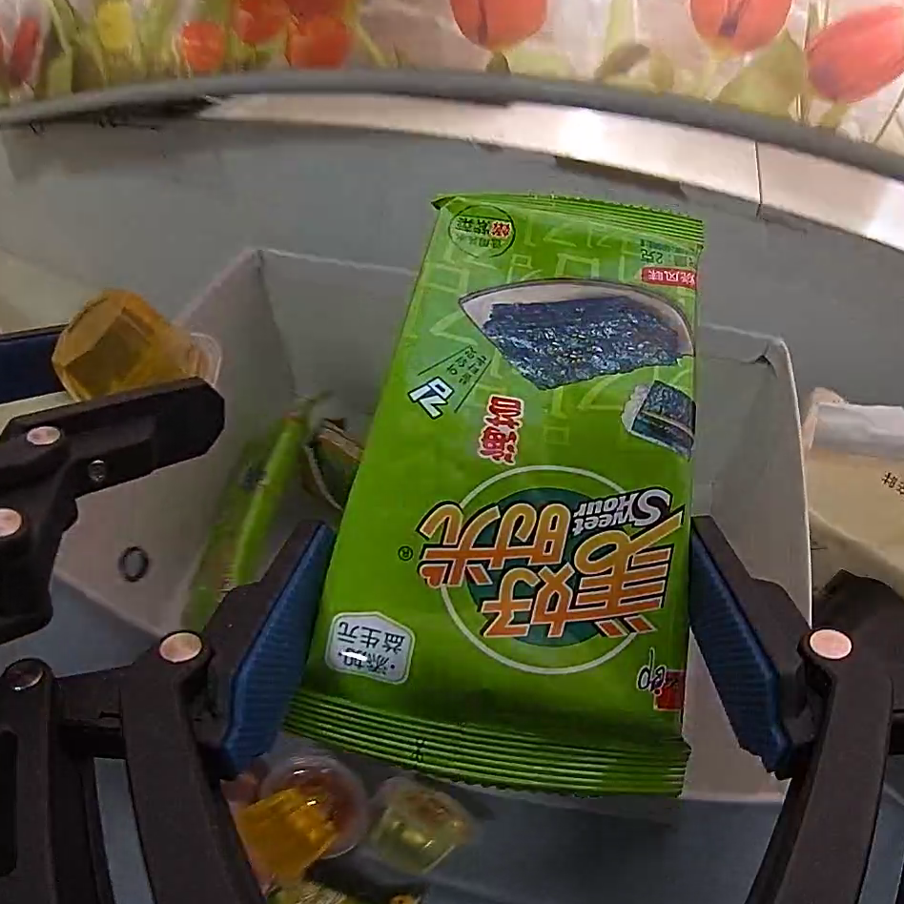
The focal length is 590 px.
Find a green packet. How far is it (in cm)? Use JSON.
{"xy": [503, 617], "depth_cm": 10.0}
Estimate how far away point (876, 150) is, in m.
0.294
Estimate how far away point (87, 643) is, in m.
0.246
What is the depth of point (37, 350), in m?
0.124
